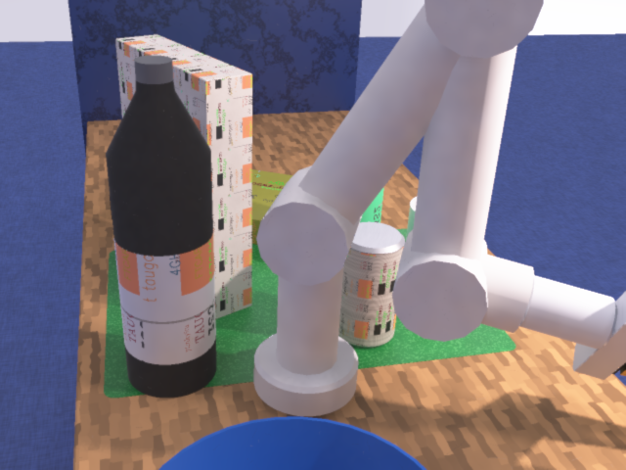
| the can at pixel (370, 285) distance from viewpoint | 27.7in |
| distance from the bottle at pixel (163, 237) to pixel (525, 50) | 198.6in |
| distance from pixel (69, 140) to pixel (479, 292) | 111.8in |
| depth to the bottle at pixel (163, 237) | 22.9in |
